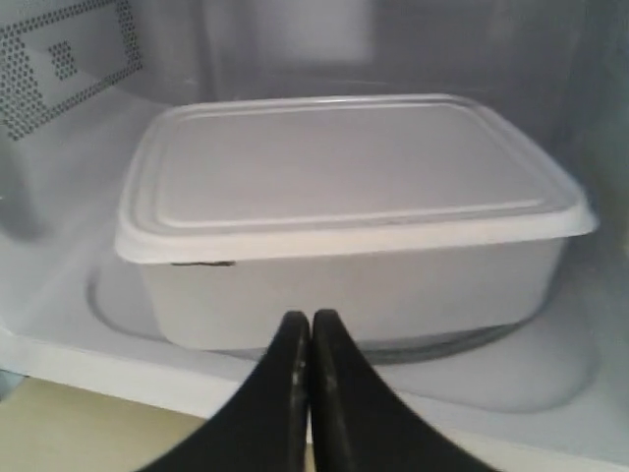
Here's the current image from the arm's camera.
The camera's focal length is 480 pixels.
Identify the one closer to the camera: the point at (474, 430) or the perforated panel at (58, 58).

The point at (474, 430).

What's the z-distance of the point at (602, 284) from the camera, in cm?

23.3 centimeters.

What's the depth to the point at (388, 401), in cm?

7.8 centimeters.

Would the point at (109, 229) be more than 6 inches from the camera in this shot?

Yes.

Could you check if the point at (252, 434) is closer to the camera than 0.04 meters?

No.

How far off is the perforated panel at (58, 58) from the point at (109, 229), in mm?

103 millimeters.

